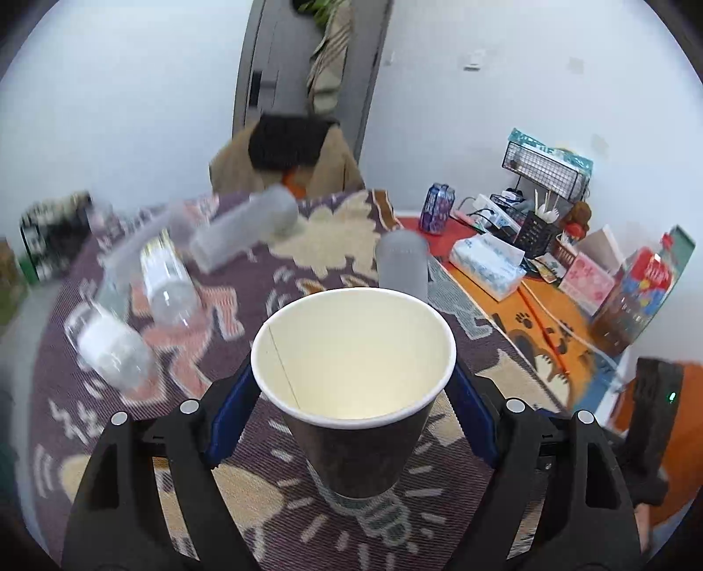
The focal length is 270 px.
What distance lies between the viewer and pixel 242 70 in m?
1.128

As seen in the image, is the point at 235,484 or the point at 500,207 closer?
the point at 235,484

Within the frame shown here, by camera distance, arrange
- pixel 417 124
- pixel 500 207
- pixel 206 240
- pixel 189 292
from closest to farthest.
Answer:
pixel 189 292
pixel 206 240
pixel 500 207
pixel 417 124

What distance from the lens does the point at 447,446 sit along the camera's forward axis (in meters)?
0.227

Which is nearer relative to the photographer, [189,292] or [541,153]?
[189,292]

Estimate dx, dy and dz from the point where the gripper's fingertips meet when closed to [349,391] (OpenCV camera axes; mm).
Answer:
(-1, 28, 15)

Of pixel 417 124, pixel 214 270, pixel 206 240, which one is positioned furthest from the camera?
pixel 417 124

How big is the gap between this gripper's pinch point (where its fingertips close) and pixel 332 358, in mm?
15

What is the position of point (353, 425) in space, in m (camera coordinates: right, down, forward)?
(0.001, 0.045, 0.076)

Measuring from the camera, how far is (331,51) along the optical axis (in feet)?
3.750

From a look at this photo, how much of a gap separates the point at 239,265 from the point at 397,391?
0.338 m

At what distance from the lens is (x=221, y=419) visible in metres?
0.071

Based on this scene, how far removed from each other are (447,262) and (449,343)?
46.0 cm

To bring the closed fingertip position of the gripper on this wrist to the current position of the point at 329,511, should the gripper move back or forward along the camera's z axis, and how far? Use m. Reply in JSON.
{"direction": "forward", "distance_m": 0.035}

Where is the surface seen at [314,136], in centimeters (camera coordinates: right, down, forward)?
(-13.4, -52.9, 88.1)

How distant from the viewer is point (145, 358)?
20.6 cm

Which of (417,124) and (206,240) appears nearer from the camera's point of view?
(206,240)

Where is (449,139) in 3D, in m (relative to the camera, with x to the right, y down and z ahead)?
(0.463, -0.675, 1.092)

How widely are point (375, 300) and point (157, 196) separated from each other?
1863mm

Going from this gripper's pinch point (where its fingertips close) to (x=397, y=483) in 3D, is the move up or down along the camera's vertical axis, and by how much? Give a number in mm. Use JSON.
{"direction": "down", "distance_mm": 150}

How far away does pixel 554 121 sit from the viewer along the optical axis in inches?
24.19

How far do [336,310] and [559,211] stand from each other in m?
0.864

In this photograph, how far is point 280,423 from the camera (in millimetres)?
223

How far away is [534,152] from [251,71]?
1.530m

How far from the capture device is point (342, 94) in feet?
4.852

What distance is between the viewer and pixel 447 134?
1.093m

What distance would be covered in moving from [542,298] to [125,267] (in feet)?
2.586
